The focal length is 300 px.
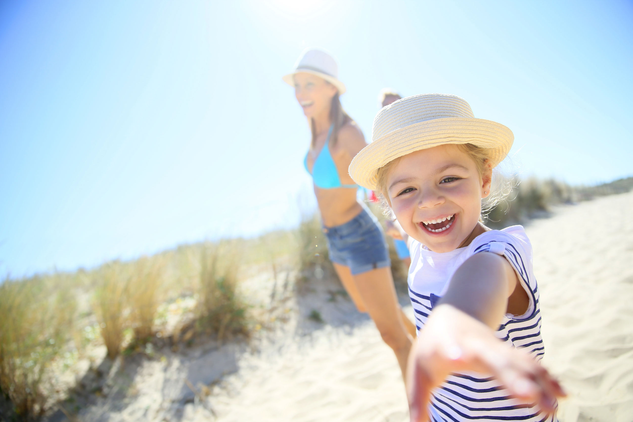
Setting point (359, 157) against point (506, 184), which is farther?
point (506, 184)

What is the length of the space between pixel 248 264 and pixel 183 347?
72.0 inches

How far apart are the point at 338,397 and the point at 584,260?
14.0 ft

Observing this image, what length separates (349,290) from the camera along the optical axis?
2.63m

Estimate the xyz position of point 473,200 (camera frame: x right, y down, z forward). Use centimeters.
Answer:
(59, -4, 114)

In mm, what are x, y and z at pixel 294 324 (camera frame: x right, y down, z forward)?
(-325, 1667, 4441)

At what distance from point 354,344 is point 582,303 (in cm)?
247

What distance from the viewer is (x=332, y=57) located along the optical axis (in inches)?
107

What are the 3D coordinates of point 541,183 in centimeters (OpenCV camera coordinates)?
(908, -111, 1218)

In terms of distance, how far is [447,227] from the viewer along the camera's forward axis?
3.80 ft

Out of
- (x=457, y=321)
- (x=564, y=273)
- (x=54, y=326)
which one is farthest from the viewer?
(x=564, y=273)

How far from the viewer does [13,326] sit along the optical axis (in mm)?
3047

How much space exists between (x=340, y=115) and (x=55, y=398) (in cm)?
398

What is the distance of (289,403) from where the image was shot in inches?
105

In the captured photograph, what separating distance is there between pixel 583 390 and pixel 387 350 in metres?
1.65

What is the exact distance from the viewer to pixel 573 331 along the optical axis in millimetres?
2701

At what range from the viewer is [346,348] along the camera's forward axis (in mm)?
3650

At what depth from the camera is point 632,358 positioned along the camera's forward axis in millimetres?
2166

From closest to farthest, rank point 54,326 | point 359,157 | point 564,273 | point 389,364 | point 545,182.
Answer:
point 359,157 → point 389,364 → point 54,326 → point 564,273 → point 545,182

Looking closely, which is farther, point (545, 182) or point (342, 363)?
point (545, 182)

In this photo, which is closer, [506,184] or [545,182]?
[506,184]

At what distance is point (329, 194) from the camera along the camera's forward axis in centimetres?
250

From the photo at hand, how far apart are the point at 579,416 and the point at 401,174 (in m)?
1.92
